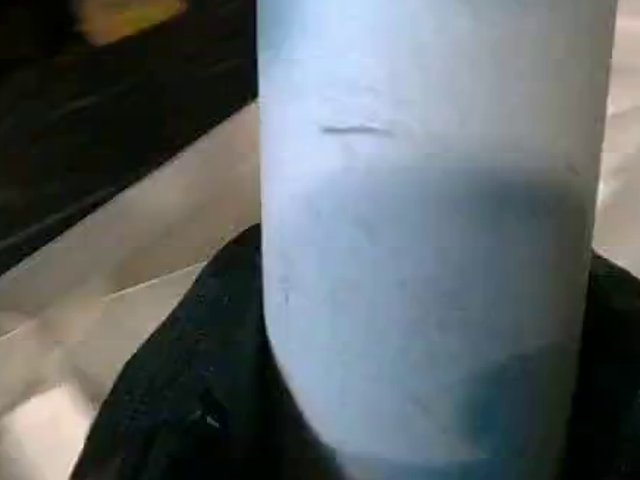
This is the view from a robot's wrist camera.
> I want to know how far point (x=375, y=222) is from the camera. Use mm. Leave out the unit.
63
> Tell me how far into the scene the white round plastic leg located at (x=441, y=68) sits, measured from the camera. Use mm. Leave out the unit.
58
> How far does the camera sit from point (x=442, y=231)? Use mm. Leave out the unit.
62
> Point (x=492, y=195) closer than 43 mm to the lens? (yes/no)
No
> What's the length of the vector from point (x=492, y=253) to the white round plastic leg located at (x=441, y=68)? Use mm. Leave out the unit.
21
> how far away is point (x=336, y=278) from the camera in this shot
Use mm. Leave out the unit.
67
